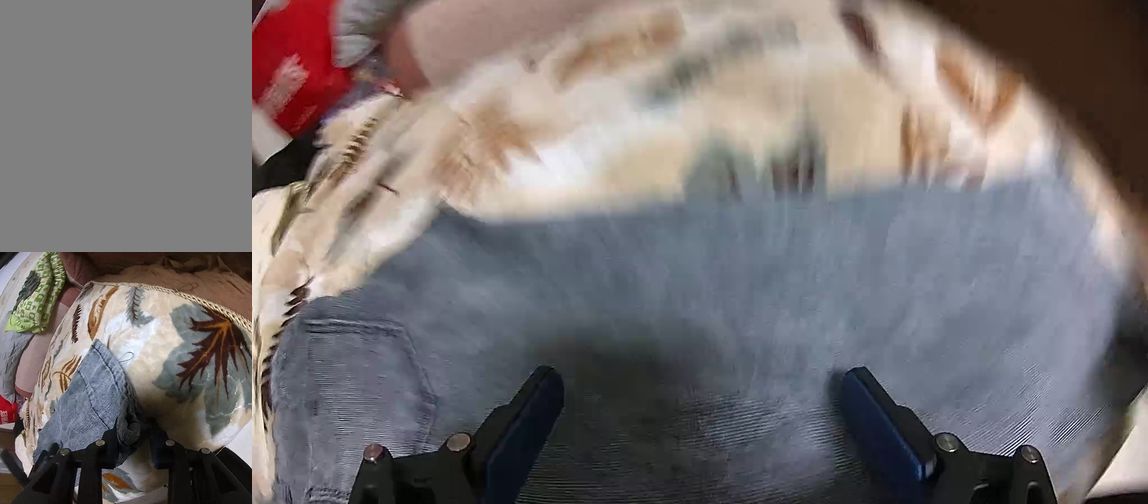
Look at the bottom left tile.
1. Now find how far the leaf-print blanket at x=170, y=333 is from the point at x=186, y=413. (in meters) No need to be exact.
approximately 0.09 meters
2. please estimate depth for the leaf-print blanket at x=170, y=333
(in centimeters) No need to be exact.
approximately 12 centimeters
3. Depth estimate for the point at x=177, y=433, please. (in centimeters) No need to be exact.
approximately 10 centimeters
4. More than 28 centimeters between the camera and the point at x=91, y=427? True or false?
false
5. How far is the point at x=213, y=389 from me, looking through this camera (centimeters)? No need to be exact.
approximately 9 centimeters
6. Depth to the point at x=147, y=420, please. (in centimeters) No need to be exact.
approximately 12 centimeters
